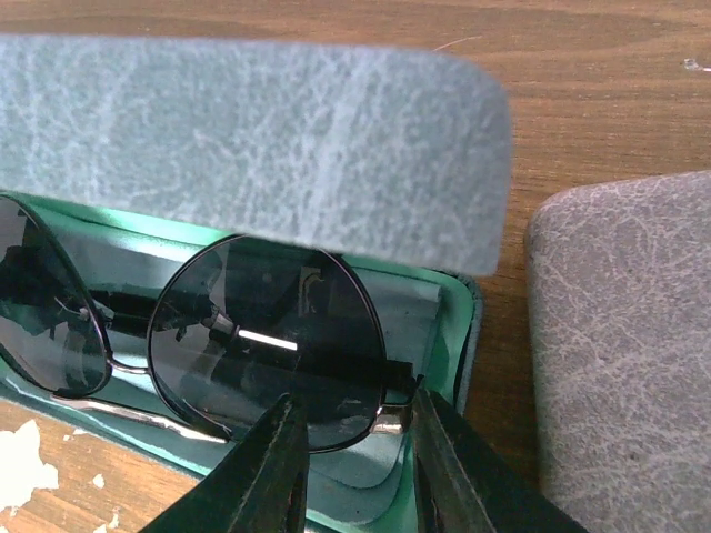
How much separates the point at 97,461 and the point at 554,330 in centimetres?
14.7

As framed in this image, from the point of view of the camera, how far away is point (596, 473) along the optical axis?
0.221 ft

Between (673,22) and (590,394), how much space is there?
0.288ft

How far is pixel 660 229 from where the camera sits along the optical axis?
0.07 metres

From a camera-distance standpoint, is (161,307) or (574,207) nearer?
(574,207)

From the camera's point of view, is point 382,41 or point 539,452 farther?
point 382,41

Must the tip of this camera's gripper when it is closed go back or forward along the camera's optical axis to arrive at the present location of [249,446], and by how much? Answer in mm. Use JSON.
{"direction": "back", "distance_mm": 27}

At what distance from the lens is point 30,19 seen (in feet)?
0.54

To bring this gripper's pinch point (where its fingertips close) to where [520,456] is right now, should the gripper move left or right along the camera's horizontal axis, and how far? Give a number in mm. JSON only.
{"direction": "right", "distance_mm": 38}

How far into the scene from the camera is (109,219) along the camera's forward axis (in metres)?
0.13

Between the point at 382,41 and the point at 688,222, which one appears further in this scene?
the point at 382,41

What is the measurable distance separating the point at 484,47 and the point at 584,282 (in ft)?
0.23

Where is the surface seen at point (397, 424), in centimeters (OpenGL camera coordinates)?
(1.0, -3.7, -10.4)

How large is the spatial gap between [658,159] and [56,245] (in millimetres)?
155

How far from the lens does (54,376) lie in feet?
0.42

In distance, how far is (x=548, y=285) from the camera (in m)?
0.07

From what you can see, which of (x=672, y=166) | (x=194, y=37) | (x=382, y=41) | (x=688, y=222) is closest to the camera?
(x=688, y=222)

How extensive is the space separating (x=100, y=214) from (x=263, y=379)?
0.08 meters

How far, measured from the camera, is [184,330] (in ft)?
0.35

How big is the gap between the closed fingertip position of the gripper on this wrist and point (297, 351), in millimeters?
20

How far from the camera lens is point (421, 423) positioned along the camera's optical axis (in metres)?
0.09

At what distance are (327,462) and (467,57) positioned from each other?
0.364 ft

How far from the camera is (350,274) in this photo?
9.7 centimetres

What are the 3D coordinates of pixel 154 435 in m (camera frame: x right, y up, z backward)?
(-0.059, -0.049, -0.127)

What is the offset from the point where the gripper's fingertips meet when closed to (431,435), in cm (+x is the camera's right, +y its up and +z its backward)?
(1.3, 0.2, 1.7)

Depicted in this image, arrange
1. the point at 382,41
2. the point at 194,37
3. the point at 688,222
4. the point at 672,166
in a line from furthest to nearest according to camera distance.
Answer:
the point at 194,37 → the point at 382,41 → the point at 672,166 → the point at 688,222

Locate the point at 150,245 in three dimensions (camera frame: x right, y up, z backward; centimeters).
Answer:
(-6.1, 0.7, -12.9)
